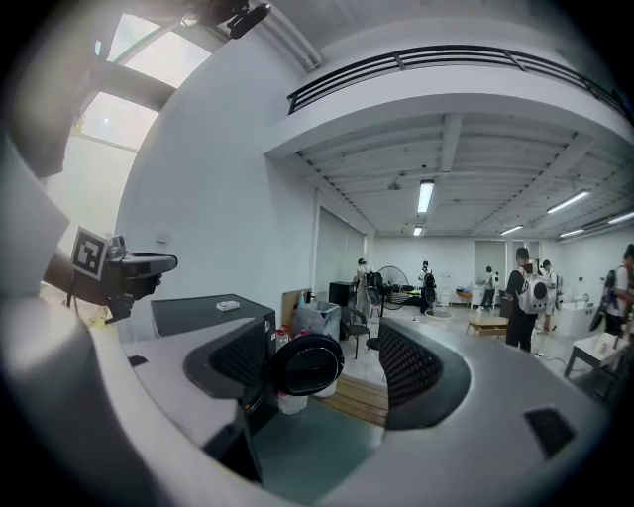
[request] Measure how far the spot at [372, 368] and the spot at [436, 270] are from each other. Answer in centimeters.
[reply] Best guess: 503.0 centimeters.
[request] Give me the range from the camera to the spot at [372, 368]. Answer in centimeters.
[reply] Roughly 176.9 centimeters.
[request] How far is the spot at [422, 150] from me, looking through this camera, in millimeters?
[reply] The camera is 1572 millimeters from the spot at [422, 150].
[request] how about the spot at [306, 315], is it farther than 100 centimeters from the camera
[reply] Yes
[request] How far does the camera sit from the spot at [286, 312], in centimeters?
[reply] Around 202.4 centimeters.
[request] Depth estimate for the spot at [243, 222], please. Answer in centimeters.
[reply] 151.1 centimeters or so.
